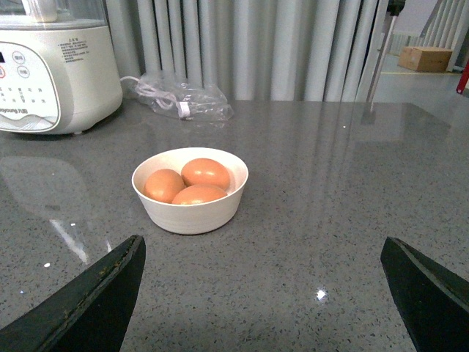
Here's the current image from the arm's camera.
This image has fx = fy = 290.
From the wrist camera view, how far is the white bowl at 202,218 from the fingertips (centimeters)? Answer in JSON.
Answer:
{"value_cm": 17.6}
Is the top egg at 202,170 left or right of the gripper, and by how much (centimeters)? Answer in JSON. Positive means right.
Answer:
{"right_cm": -4.5}
How far away along the pointing direction is the top egg at 202,170 from the gripper fingertips (centimeters)? Answer in JSON.
Answer:
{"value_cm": 21.3}
